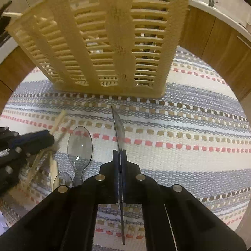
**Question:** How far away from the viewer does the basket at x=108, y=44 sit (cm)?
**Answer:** 8.7 centimeters

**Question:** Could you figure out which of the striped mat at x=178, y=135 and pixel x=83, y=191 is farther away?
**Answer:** the striped mat at x=178, y=135

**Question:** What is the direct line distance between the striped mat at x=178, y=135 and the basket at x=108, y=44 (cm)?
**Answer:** 11.9 centimeters

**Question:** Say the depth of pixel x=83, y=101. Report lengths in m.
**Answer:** 0.151 meters

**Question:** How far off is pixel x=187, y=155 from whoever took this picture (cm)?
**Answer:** 11.9 centimeters

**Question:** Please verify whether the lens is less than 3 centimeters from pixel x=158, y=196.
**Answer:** no

